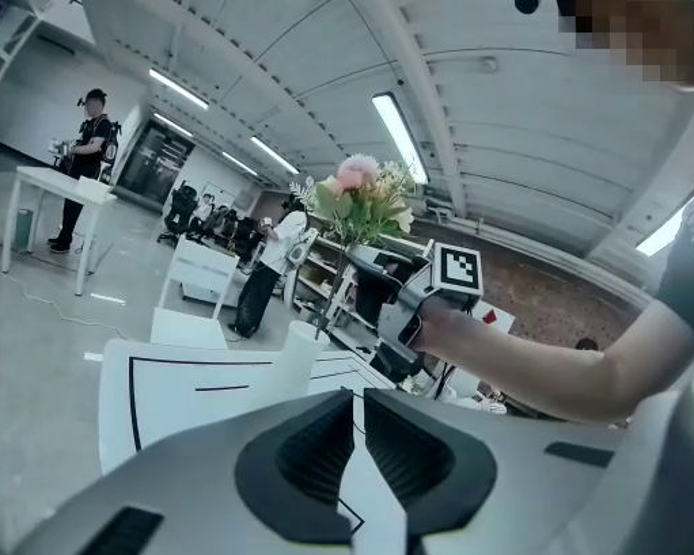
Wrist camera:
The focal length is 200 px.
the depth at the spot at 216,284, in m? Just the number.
1.125

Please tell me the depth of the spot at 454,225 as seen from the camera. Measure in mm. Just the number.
2854

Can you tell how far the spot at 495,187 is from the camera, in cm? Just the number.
204.4

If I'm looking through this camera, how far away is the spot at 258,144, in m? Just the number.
3.364

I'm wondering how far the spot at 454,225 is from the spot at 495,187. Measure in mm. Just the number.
881

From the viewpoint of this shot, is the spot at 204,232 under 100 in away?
no

